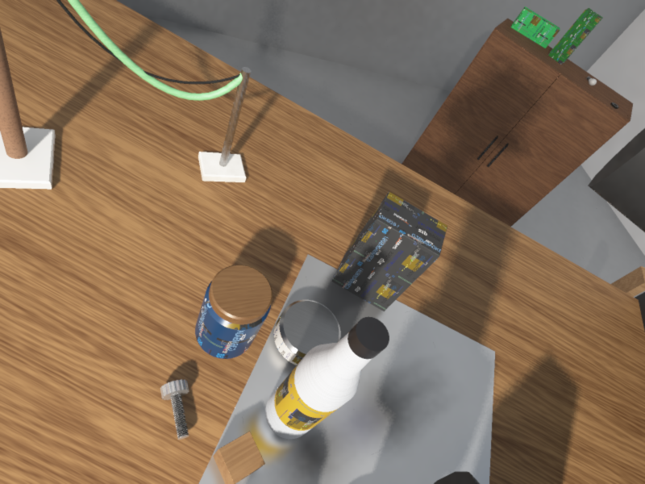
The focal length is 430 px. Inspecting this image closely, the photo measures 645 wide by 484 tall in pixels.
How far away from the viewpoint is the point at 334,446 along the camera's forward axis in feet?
1.684

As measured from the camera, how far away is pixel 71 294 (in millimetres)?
508

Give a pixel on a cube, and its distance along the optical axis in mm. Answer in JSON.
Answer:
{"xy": [239, 459], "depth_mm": 436}

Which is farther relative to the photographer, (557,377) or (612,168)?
(557,377)

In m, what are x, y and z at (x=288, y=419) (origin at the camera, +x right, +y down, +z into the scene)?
(-0.037, 0.190, 0.456)

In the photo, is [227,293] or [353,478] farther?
[353,478]

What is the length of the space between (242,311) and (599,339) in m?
0.707

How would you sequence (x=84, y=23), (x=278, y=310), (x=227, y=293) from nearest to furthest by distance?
(x=227, y=293), (x=278, y=310), (x=84, y=23)

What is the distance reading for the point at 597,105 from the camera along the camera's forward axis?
5.781 feet

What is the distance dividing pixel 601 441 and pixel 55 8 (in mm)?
1202

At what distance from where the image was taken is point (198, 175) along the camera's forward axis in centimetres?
68.6

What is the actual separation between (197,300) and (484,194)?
1.988 meters

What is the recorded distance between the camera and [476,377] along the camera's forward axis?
2.125ft

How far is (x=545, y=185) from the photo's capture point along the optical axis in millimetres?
2047

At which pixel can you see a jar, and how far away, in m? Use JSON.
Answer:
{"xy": [233, 311], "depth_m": 0.448}

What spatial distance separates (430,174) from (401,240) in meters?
1.902

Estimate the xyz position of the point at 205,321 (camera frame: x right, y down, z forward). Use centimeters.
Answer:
(-13.1, 8.9, 47.8)

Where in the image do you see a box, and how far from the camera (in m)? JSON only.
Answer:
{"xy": [390, 252], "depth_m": 0.570}

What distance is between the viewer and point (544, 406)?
663mm

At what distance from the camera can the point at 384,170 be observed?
870mm

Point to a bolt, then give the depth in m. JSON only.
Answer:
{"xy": [176, 402], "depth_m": 0.462}
